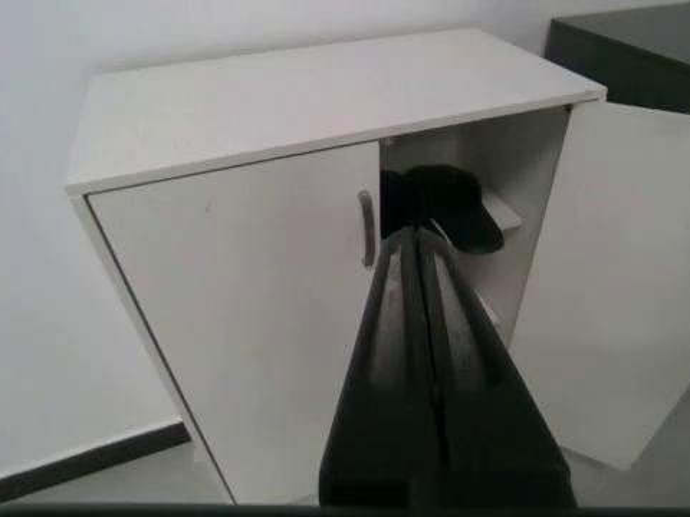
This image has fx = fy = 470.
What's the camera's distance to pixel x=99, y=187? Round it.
About 14 inches.
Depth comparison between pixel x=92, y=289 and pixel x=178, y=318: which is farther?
Pixel x=92, y=289 is the farther one.
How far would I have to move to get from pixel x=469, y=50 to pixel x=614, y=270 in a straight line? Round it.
I get 13 inches.
